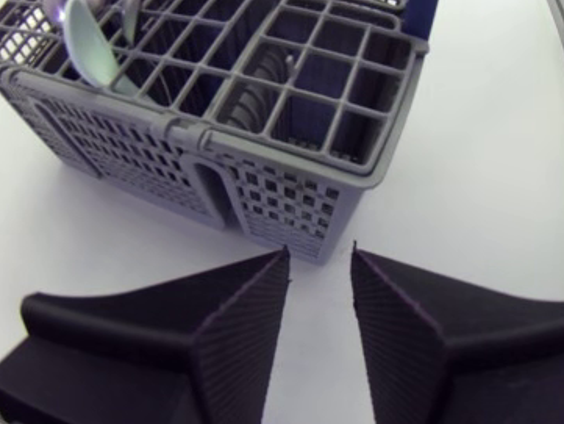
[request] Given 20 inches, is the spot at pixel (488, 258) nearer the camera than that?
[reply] yep
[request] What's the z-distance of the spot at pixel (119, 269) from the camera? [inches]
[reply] 8.0 inches
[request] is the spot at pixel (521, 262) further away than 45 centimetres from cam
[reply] nope
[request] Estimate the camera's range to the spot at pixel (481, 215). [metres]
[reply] 0.211 metres
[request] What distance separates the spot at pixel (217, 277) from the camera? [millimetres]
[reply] 77 millimetres
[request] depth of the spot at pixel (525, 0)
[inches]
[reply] 12.0 inches
